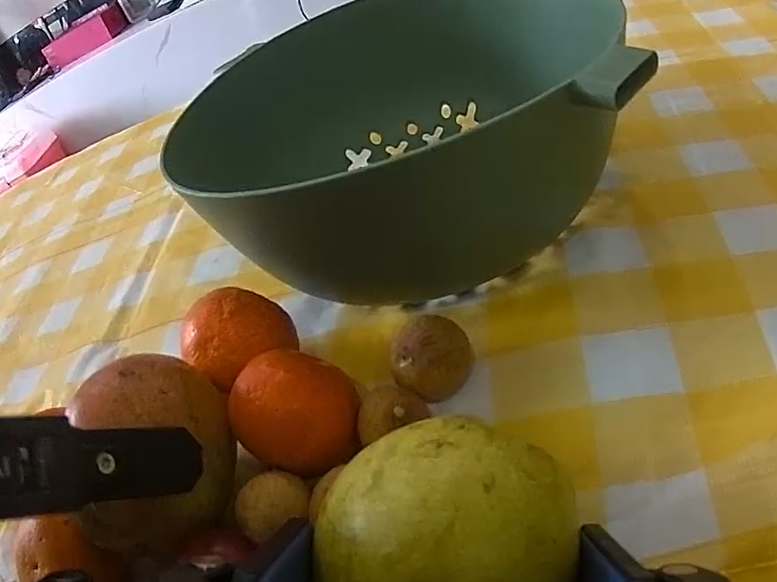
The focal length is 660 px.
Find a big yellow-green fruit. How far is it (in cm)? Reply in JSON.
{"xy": [447, 554], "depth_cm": 11.2}
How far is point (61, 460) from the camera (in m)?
0.127
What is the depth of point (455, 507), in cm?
11.5
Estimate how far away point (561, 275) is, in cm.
24.3
